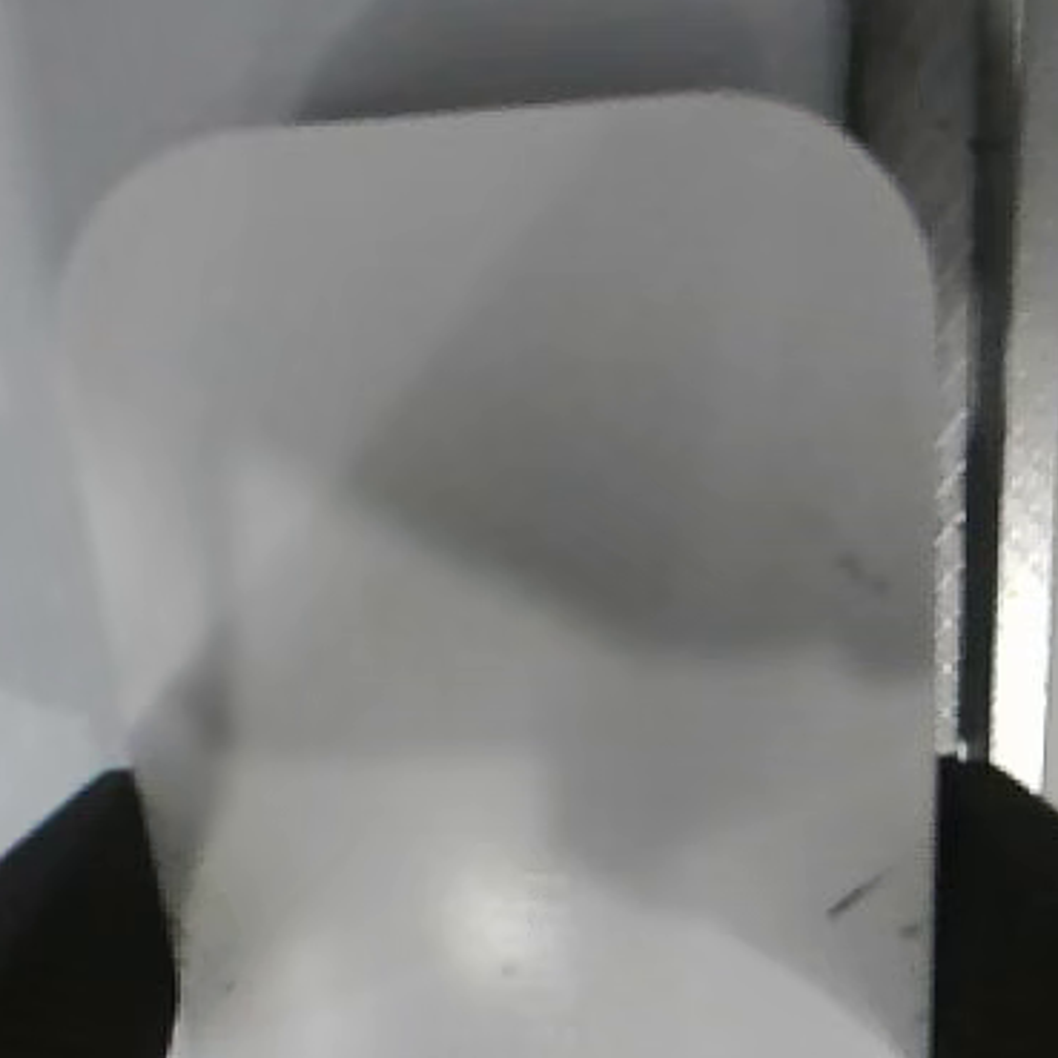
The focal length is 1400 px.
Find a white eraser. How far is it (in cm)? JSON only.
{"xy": [523, 646], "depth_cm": 10.5}
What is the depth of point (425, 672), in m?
0.106
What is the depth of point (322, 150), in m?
0.097
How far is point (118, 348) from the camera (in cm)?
10.2
